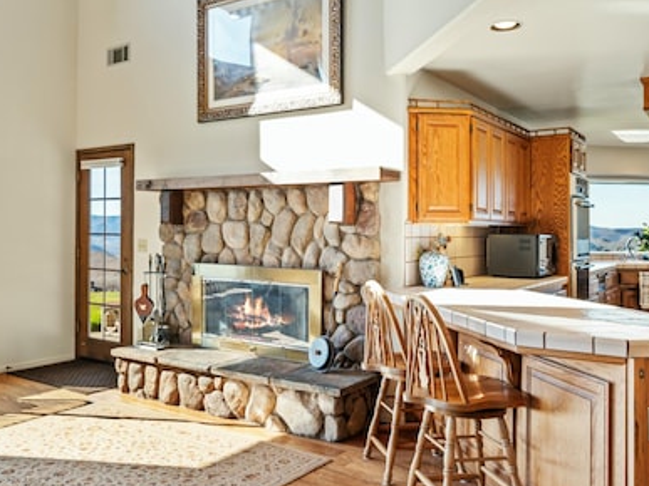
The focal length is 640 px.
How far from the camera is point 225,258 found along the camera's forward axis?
535cm

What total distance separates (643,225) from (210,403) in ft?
21.8

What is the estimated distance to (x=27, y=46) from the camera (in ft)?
19.5

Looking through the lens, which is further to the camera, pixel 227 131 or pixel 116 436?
pixel 227 131

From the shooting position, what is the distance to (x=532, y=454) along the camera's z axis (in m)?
2.89

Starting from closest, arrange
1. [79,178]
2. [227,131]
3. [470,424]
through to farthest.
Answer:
1. [470,424]
2. [227,131]
3. [79,178]

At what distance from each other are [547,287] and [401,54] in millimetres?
2257

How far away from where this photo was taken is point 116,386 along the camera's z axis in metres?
5.35

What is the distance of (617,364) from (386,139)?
2.54 metres

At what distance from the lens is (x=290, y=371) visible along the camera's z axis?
4452 mm

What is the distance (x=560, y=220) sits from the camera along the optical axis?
585 centimetres

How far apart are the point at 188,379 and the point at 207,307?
2.72 feet

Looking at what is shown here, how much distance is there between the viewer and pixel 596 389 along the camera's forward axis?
2.50 meters

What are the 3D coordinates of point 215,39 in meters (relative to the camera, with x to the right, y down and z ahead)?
(-0.93, -1.73, 5.40)

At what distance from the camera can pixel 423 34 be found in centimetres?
374

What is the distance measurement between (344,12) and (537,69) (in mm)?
1421

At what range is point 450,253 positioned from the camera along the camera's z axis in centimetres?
517

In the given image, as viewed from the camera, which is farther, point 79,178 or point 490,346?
point 79,178

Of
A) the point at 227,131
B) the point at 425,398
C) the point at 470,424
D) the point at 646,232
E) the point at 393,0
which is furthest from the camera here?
the point at 646,232

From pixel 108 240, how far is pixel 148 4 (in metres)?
2.28

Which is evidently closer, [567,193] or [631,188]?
[567,193]

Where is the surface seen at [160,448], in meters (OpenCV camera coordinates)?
(-1.00, 1.25, 3.83)

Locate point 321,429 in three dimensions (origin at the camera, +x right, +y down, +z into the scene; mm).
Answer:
(-26, 1204, 4139)
